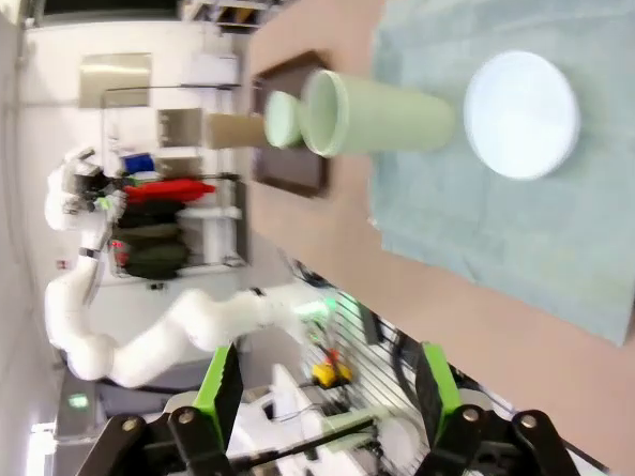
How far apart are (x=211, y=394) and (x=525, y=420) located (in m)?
0.094

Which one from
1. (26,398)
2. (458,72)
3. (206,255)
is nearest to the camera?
(458,72)

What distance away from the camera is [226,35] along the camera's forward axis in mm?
3935

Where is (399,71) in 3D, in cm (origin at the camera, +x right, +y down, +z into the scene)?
(11.2, -22.9, 49.2)

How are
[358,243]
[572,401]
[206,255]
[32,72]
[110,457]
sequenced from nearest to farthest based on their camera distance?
[110,457]
[572,401]
[358,243]
[32,72]
[206,255]

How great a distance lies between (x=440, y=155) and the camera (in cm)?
45.8

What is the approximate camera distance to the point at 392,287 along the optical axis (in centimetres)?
58.5

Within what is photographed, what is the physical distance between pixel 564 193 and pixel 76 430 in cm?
411.9

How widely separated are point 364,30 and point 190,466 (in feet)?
2.071

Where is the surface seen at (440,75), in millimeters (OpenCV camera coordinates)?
(150, -201, 434)

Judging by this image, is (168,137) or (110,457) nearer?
(110,457)

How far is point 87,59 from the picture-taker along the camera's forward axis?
329.9cm

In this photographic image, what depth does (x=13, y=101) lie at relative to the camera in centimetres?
292.6

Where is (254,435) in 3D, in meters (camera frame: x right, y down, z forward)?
(-0.192, 0.593, 1.054)

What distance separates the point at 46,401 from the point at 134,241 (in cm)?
202.4

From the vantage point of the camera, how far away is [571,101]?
249mm

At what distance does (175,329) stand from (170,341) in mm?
32

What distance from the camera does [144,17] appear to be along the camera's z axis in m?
3.468

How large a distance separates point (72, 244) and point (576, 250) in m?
4.497

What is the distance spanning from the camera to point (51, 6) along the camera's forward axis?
115.12 inches

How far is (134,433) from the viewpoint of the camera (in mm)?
88

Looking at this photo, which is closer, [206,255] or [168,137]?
[168,137]
